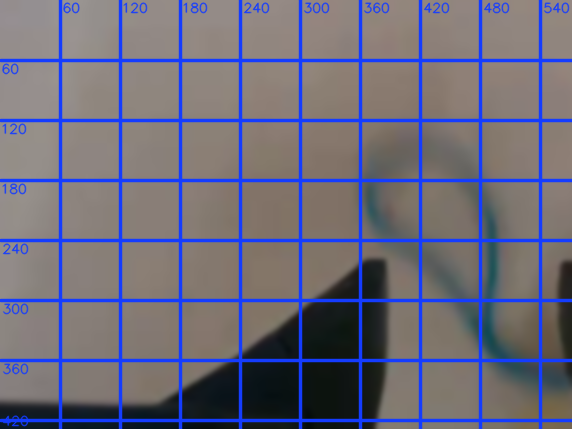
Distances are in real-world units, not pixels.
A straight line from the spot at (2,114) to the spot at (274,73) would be 0.08 m long.
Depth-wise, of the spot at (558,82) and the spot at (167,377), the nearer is the spot at (558,82).
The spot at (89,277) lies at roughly 0.18 m from the camera.
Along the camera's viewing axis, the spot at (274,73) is 0.16 m out.
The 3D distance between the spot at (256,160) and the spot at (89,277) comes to 0.06 m.
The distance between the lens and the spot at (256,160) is 0.17 m.
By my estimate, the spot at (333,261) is 0.17 m from the camera.
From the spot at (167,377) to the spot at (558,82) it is 0.14 m.
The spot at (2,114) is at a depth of 0.18 m.
